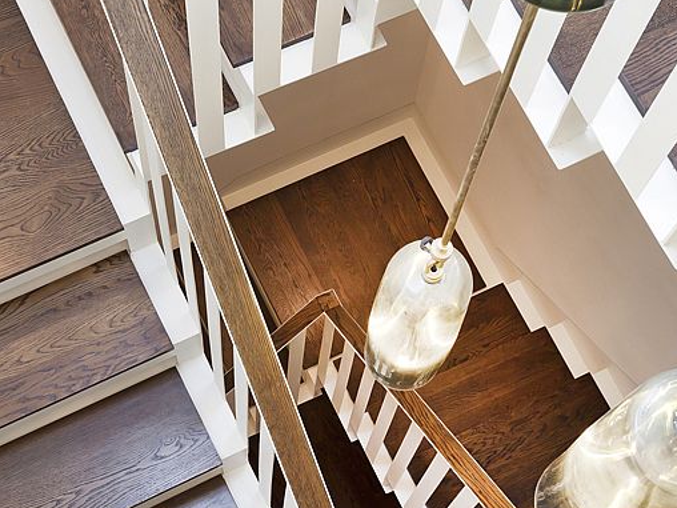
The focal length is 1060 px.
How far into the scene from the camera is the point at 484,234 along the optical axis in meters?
4.18

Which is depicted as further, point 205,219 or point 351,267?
point 351,267

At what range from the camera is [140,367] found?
8.89ft

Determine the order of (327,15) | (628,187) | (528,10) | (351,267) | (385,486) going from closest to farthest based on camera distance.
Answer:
(528,10)
(628,187)
(327,15)
(385,486)
(351,267)

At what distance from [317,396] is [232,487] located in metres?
1.23

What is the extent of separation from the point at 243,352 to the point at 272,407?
102 millimetres

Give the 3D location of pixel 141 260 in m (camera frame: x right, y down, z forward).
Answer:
(-0.52, 0.02, 2.80)

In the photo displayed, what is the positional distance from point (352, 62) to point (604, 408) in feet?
5.12

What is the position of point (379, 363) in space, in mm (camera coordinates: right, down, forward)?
(63, 169, 1636)

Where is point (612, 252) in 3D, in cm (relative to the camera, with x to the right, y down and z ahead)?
(80, 0, 311)

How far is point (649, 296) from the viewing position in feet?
10.1

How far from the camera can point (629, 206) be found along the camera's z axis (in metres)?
2.80

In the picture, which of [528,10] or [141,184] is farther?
[141,184]

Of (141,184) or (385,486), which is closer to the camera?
(141,184)

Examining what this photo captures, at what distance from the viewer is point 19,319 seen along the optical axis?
2.76m

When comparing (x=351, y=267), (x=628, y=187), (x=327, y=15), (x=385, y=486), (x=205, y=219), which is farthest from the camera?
(x=351, y=267)

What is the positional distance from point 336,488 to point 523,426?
2.43ft

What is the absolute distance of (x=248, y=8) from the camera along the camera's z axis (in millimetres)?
2905

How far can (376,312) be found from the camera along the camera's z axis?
1561mm

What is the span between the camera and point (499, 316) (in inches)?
160

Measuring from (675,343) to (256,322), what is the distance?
1.72 m

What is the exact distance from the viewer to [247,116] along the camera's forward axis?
2.94 metres

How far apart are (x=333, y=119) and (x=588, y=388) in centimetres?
135
